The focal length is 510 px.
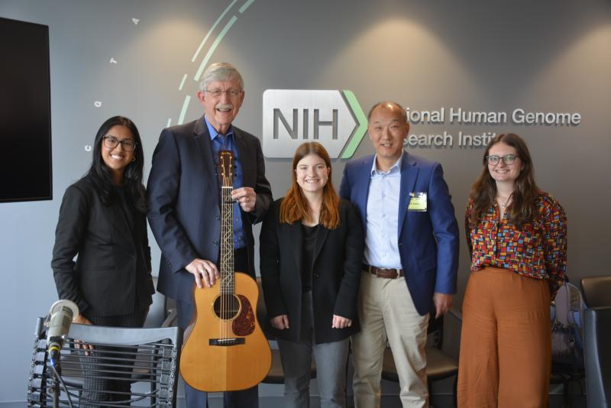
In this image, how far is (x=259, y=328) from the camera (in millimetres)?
2422

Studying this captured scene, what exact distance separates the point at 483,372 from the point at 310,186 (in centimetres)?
137

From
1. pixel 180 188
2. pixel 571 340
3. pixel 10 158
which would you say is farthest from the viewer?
pixel 571 340

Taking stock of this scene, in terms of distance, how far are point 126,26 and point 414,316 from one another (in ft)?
9.65

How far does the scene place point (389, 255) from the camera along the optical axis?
109 inches

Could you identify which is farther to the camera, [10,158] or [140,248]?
[140,248]

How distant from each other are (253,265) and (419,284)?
0.90m

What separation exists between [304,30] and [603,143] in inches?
99.9

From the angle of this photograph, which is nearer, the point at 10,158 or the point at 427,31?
the point at 10,158

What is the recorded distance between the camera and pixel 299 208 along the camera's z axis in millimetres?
2627

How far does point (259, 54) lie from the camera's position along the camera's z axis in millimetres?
3898

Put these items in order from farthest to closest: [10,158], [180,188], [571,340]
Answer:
1. [571,340]
2. [180,188]
3. [10,158]

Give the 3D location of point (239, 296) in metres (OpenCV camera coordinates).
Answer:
(-0.31, 0.44, 2.41)

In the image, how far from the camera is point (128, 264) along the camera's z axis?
2.54m

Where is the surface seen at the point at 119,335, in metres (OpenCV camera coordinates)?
(-0.69, 0.49, 1.90)

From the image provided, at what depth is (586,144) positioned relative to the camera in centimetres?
408

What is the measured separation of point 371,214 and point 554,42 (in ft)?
7.81

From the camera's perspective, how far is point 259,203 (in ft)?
8.46

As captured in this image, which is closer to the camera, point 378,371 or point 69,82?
point 378,371

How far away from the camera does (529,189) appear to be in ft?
8.90

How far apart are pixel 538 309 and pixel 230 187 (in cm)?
170

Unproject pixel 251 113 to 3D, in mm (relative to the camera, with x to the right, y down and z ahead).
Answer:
(-412, -693, 3926)

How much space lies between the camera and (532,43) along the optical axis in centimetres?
400
